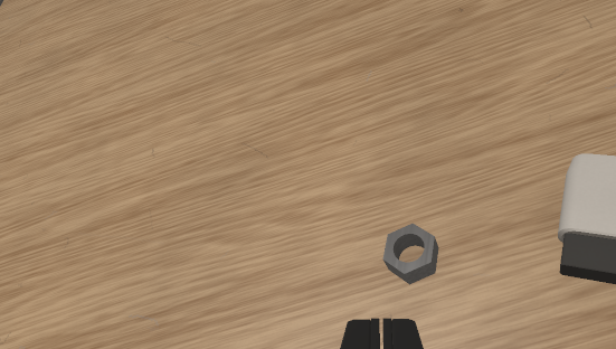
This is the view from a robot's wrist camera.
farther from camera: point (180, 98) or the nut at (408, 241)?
Point (180, 98), by depth.

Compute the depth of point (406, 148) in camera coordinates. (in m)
I'd estimate 0.189 m.

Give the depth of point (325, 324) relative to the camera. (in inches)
Somewhere near 6.2 in.

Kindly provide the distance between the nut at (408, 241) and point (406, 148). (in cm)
That's roughly 4.5 cm.

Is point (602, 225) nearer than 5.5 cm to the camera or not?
Nope.

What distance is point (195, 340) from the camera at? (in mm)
174 mm.

